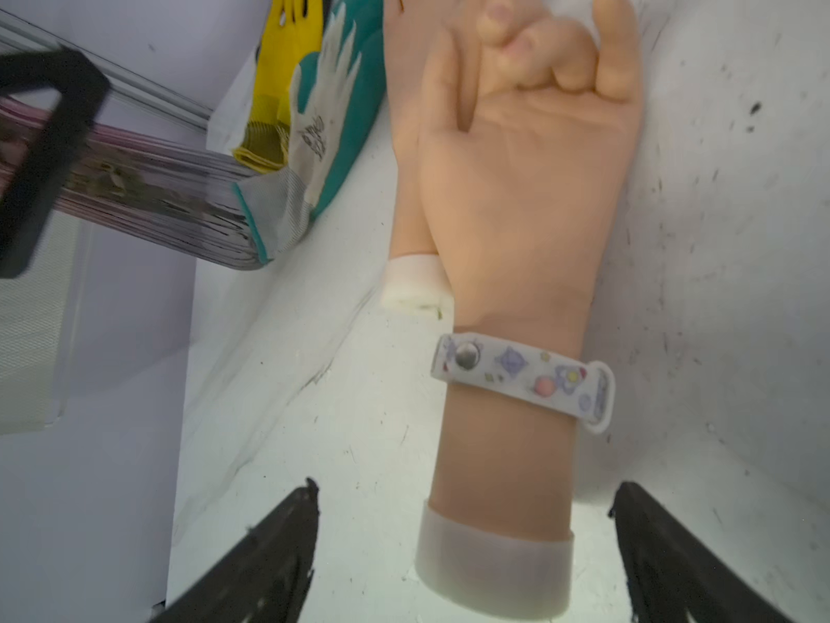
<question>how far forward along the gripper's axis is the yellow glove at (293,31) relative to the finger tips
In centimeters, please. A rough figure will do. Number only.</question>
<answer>36</answer>
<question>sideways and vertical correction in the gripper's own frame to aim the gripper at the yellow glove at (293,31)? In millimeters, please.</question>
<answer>172 left, 160 up</answer>
